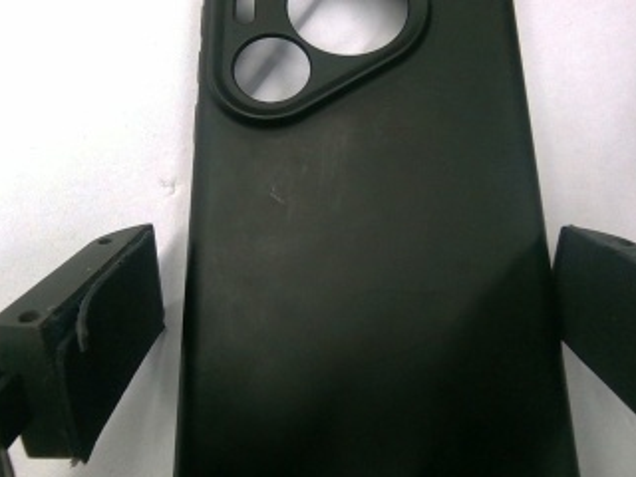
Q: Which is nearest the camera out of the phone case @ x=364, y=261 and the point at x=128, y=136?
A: phone case @ x=364, y=261
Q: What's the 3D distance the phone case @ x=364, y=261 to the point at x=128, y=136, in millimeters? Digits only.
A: 70
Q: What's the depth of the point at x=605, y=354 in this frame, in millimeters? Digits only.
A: 75
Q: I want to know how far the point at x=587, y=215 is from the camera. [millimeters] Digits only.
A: 104
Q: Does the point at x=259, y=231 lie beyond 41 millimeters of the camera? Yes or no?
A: Yes.
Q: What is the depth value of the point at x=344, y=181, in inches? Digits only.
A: 3.7
